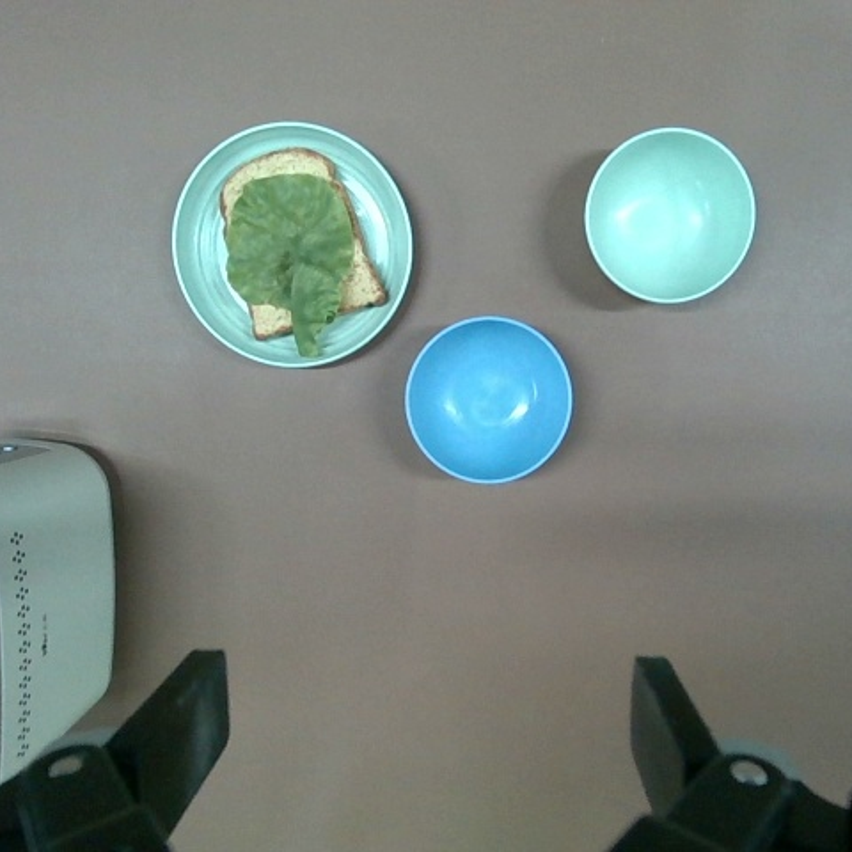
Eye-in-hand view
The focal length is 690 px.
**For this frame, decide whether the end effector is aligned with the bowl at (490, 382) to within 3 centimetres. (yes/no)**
no

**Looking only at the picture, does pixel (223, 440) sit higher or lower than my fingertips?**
higher

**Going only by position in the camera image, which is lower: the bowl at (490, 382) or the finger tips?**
the finger tips

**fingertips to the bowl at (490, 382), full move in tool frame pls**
right 2.4 centimetres, up 6.8 centimetres, forward 43.9 centimetres

